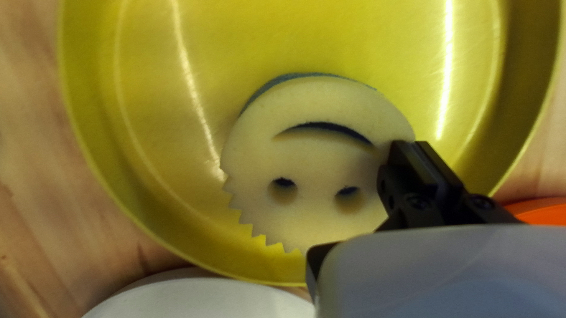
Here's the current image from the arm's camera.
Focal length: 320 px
Which is the more distant of the yellow plate near [159, 236] and the round smiley sponge near [319, 159]?
yellow plate
How far do you reckon the yellow plate near [159, 236] is from the round smiley sponge near [319, 159] (mm)? Digits only.
114
If I'm looking through this camera, how far away is the spot at pixel [321, 169] (mm)? Digits only.
158
Looking at this photo, what's the depth of the spot at pixel [156, 205] (mm)? Digits only.
202
Kindly provide the distance between the spot at pixel [399, 26] and the spot at pixel [321, 169]. (Unit: mm) Digits only.
89
